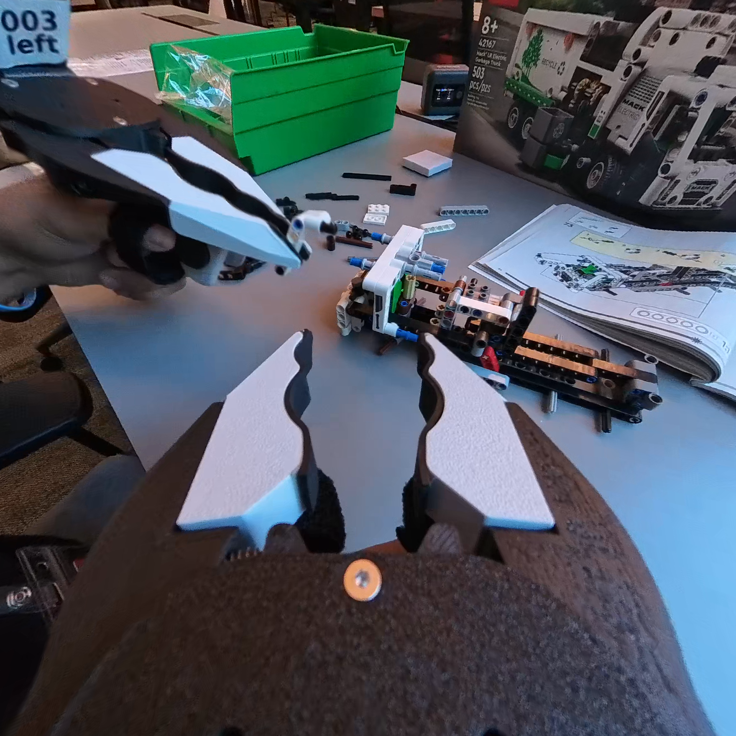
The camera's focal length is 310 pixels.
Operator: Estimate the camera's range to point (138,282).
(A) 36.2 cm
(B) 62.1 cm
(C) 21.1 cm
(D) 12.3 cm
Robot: C
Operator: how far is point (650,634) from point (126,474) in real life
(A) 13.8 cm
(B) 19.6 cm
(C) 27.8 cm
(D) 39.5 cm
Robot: D
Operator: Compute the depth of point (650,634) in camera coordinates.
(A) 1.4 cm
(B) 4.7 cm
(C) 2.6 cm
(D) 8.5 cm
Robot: B
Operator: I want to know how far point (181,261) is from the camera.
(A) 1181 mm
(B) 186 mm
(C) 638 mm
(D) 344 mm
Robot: B
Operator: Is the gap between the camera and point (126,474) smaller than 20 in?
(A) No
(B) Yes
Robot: B
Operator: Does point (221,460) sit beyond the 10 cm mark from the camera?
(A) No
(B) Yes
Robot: A
